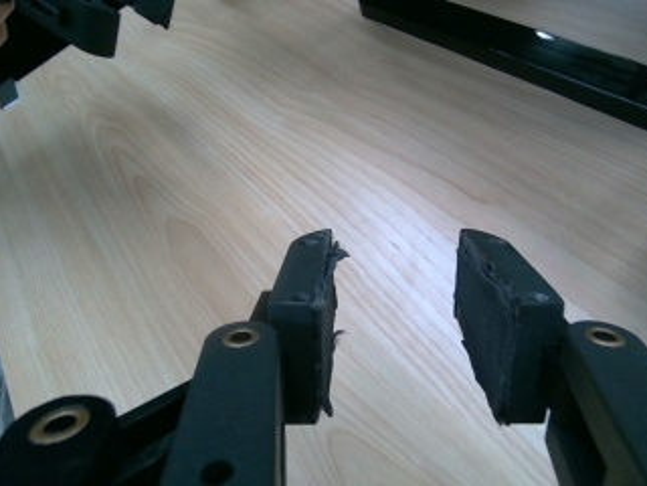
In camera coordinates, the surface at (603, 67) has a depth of 22.0 cm.
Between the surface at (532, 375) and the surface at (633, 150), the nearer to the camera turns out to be the surface at (532, 375).
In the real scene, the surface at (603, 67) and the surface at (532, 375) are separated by 21.7 cm, point to point.
